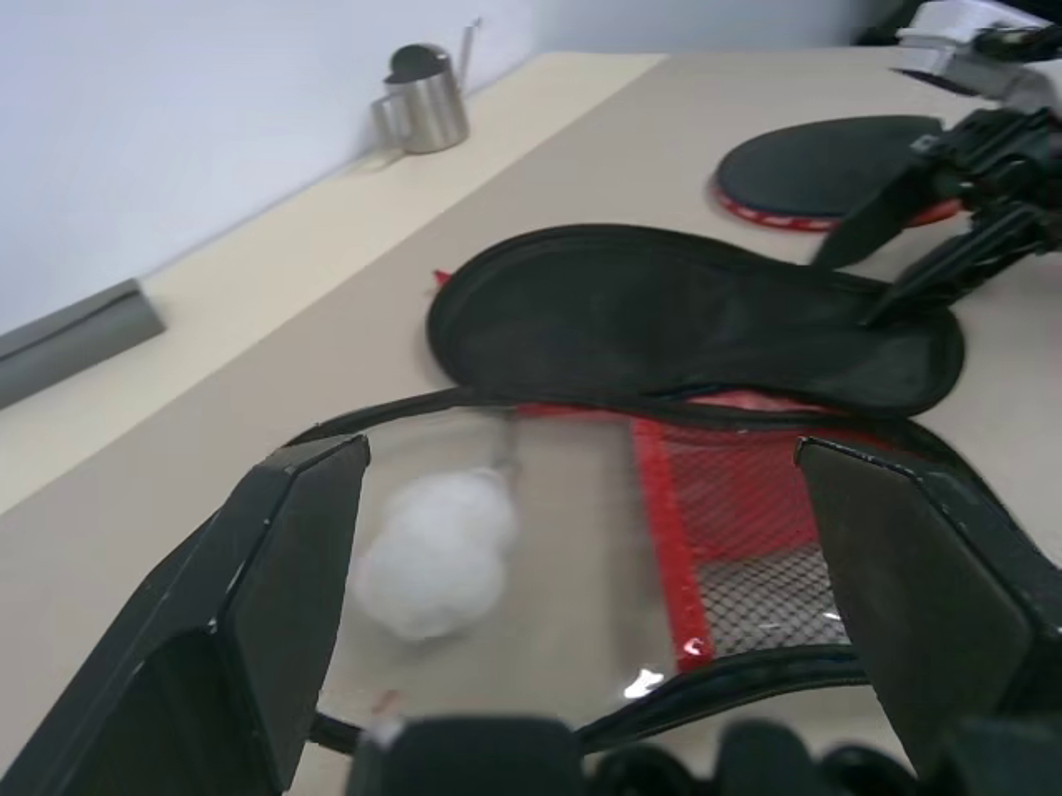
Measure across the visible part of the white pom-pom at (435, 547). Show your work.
Real span ~ 4.9 cm
Edges: (386, 520), (503, 585)
Apparent span = sqrt((503 - 386)**2 + (585 - 520)**2) = 134 px
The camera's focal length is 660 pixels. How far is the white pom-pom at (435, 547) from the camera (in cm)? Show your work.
Distance from the camera = focal length * real span / apparent span = 660 * 4.9 / 134 = 24.1 cm
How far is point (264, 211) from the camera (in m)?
0.600
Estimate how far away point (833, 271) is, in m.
0.340
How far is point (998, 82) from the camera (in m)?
0.249
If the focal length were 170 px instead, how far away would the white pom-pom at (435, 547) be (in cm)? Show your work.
Distance from the camera = focal length * real span / apparent span = 170 * 4.9 / 134 = 6.2 cm
